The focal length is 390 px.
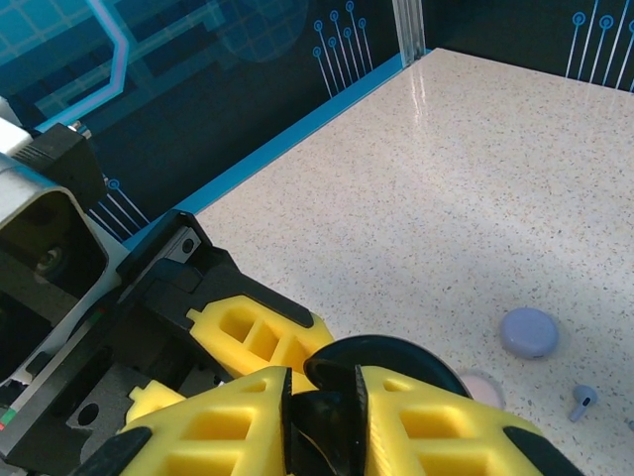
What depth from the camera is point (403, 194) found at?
543mm

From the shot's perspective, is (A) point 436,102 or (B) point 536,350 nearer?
(B) point 536,350

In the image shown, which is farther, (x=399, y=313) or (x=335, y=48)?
(x=335, y=48)

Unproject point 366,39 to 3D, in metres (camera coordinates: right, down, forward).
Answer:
(0.094, -0.402, 0.764)

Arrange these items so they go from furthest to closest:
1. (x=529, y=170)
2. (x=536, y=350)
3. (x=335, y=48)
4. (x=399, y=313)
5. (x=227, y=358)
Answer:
(x=335, y=48) > (x=529, y=170) > (x=399, y=313) > (x=536, y=350) > (x=227, y=358)

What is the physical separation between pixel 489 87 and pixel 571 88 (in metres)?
0.117

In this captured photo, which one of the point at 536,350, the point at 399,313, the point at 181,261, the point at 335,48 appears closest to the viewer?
the point at 181,261

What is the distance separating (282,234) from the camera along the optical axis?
56.5 cm

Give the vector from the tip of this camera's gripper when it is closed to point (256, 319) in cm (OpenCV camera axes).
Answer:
(-2.1, -1.0, 3.2)

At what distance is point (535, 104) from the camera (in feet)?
1.910

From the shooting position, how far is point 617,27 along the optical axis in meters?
0.512

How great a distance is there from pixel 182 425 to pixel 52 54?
61.8 centimetres

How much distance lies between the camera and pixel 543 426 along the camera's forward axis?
1.068 ft

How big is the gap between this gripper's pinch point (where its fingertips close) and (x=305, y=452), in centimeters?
2.0

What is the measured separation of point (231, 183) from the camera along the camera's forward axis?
701 mm

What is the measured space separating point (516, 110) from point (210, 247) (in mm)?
583

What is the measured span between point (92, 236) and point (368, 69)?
811mm

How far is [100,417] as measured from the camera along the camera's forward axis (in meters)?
0.107

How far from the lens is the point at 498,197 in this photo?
49.2 cm

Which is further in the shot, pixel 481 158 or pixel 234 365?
pixel 481 158

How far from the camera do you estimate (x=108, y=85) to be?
0.561 metres

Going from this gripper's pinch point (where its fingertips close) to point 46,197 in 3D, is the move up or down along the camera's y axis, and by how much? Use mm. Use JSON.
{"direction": "up", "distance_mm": 43}

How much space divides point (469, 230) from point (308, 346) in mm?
402

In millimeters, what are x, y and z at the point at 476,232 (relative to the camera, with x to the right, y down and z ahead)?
(192, -11, 469)

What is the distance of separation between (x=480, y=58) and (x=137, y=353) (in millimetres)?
776

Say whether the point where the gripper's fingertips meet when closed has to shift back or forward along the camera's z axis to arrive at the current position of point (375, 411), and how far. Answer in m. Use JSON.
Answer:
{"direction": "back", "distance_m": 0.025}

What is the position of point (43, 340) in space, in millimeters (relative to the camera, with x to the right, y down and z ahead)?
(-68, 24, 94)
